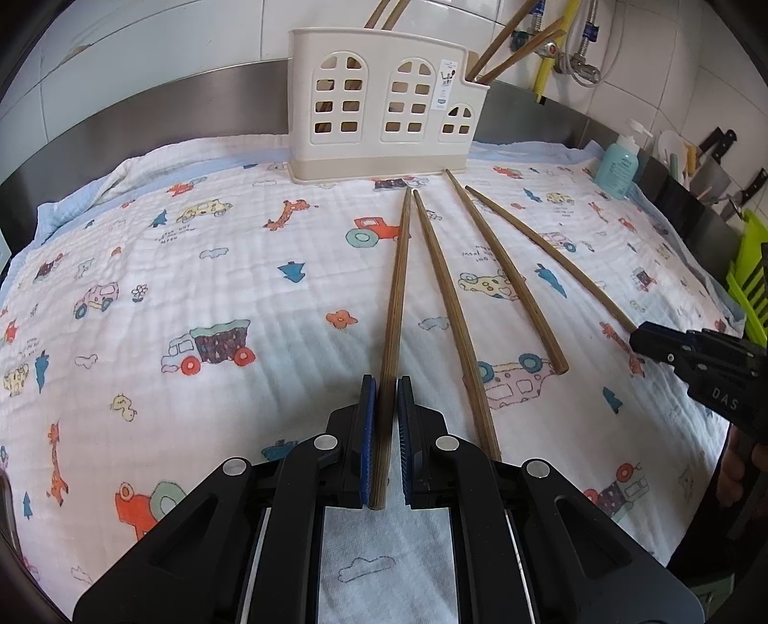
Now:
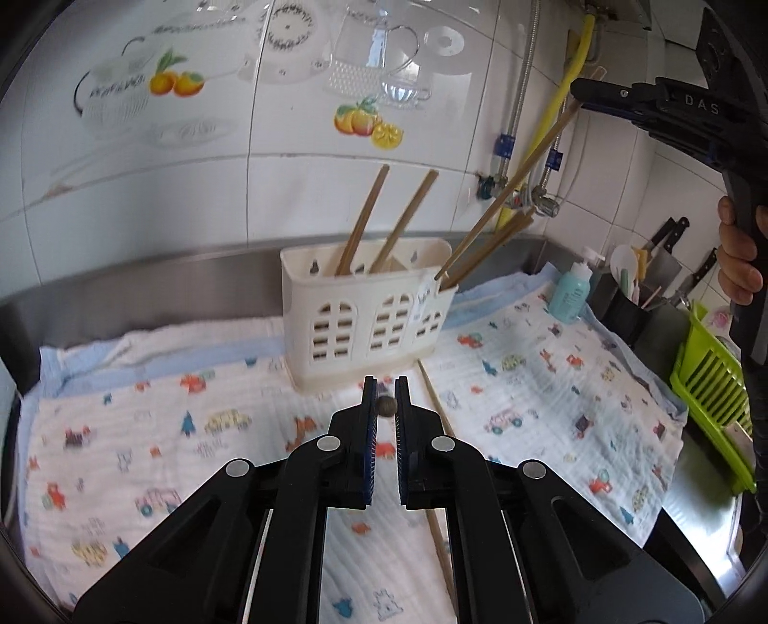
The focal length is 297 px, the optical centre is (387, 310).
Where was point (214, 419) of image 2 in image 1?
[191, 209]
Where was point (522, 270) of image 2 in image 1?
[564, 144]
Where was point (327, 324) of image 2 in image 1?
[332, 85]
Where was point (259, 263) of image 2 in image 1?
[271, 74]
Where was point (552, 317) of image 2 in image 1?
[599, 187]
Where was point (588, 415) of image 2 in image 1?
[648, 274]
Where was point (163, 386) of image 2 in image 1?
[149, 197]
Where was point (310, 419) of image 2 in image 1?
[303, 201]
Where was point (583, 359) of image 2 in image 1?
[635, 227]
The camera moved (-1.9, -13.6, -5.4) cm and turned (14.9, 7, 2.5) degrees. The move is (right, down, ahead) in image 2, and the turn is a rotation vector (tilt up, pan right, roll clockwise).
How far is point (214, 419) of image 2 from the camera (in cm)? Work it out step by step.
Match in image 1: (191, 209)
Lens distortion: too large to triangulate
Estimated depth: about 24.8 cm
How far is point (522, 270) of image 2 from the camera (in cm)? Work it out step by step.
Match in image 1: (564, 144)
Lens distortion: too large to triangulate
Estimated depth: about 64.7 cm
